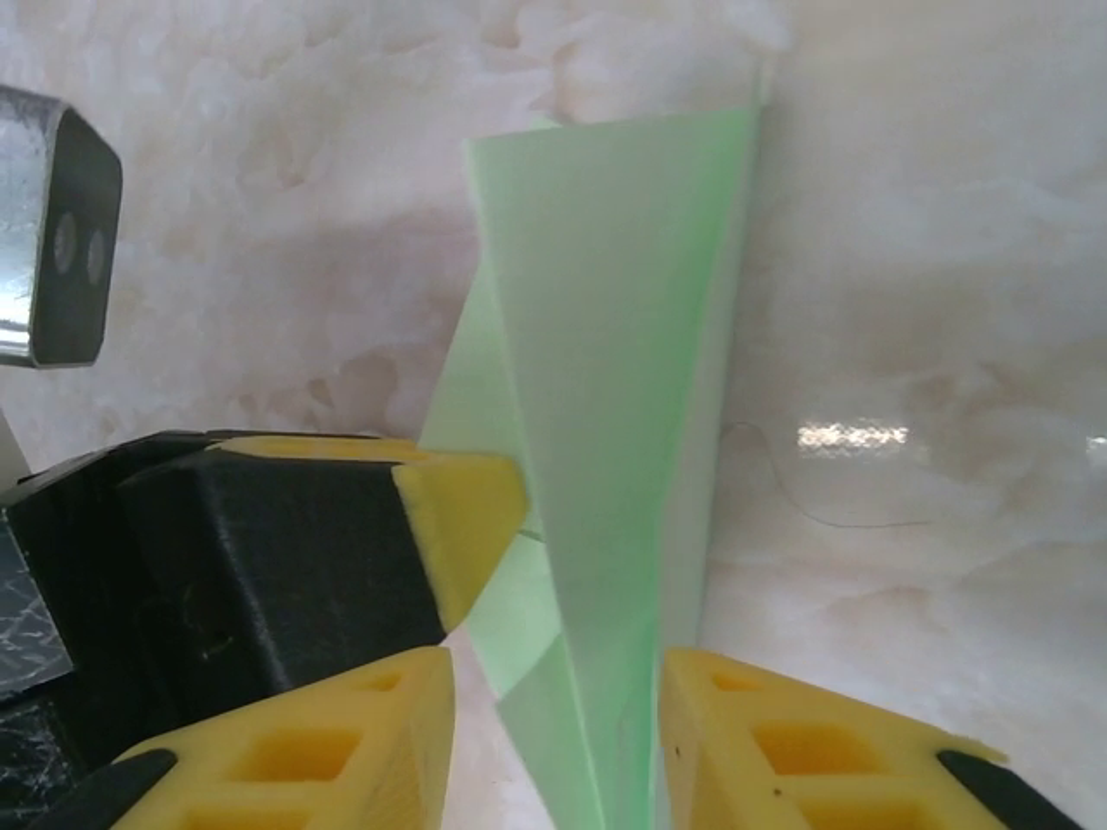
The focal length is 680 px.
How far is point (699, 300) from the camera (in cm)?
14.8
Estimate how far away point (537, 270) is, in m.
0.16
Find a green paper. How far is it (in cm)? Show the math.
Pixel: (585, 370)
Edge pixels: (532, 773), (606, 125)
Apparent size = √((606 − 532)² + (773 − 125)²) = 652 px
Actual size ≈ 15.6 cm
Depth = focal length × actual size / apparent size = 680 × 15.6 / 652 = 16.3 cm
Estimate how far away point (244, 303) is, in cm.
23.0
